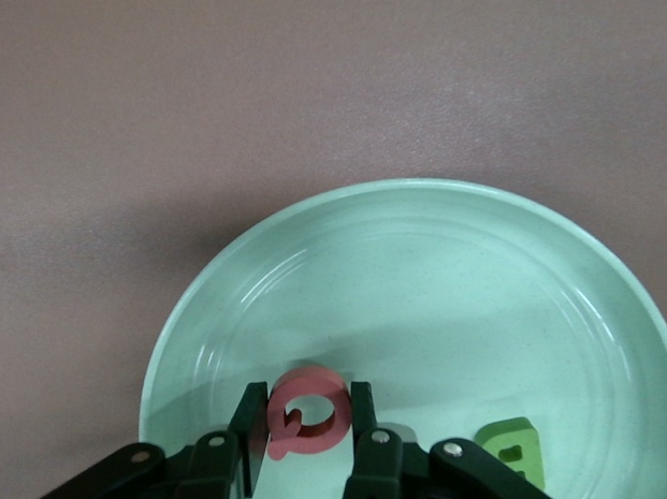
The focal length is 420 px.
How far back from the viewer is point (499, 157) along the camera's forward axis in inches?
6.23

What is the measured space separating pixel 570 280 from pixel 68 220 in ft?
0.65

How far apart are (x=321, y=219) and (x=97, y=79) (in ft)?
0.33

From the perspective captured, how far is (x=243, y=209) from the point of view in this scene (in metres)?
0.17

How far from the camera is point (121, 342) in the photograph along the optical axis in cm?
17.5

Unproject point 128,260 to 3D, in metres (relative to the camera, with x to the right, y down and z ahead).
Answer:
(-0.084, 0.004, 0.169)

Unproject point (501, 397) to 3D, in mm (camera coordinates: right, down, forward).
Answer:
(69, 61, 170)

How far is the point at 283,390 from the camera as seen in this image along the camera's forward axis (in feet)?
0.48

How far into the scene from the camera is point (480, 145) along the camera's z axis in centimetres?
15.8

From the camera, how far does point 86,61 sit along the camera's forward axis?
0.517ft

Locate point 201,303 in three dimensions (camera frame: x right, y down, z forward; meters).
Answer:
(-0.047, 0.019, 0.149)

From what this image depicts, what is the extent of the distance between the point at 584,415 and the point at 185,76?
208 millimetres

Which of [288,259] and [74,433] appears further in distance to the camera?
[74,433]

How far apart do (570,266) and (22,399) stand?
23.3cm

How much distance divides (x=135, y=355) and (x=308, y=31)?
0.15 meters

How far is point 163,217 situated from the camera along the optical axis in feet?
0.55

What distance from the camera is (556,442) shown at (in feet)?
0.56

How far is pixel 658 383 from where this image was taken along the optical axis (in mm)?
147

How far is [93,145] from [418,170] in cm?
12.7

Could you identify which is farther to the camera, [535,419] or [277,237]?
[535,419]

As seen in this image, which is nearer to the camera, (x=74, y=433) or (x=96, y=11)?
(x=96, y=11)
